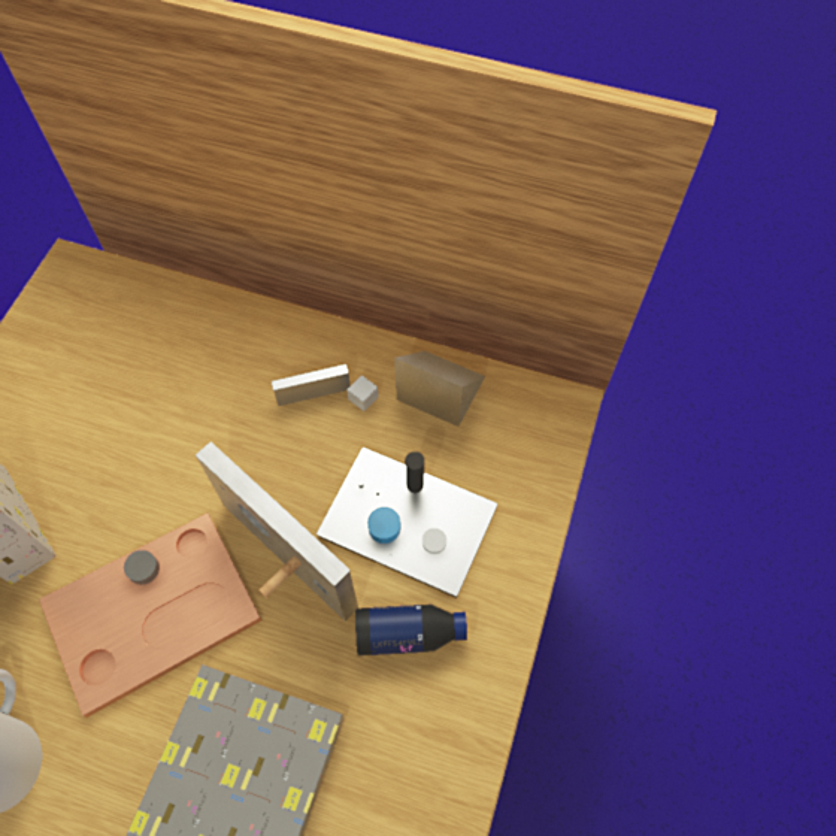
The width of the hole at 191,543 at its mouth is 4 centimetres.
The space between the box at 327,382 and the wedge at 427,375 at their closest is 6 centimetres.
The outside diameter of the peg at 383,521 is 4 centimetres.
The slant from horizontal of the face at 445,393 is 90 degrees.
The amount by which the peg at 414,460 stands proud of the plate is 7 centimetres.
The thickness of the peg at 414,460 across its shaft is 2 centimetres.
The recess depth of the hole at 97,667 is 1 centimetre.
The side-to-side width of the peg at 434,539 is 3 centimetres.
